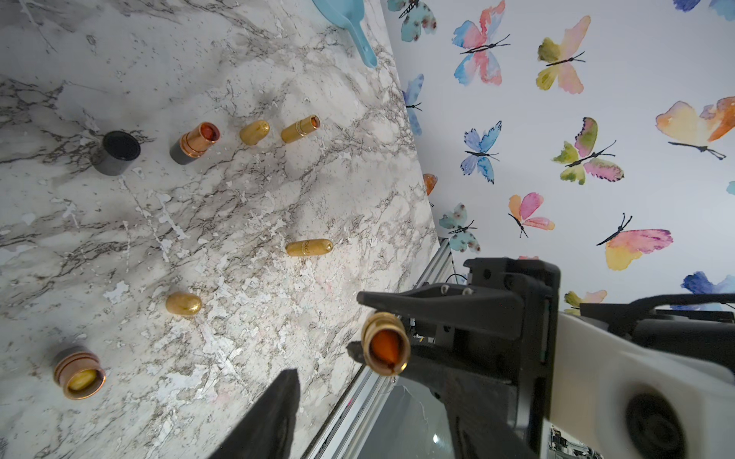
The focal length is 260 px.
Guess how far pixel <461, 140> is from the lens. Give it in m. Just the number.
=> 0.679
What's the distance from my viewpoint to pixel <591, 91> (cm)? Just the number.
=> 51.6
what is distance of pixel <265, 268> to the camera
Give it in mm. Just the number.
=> 307
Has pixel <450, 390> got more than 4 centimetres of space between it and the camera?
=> yep
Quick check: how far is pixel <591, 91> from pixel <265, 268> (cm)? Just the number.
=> 67.8
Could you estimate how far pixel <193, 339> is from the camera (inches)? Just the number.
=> 9.5
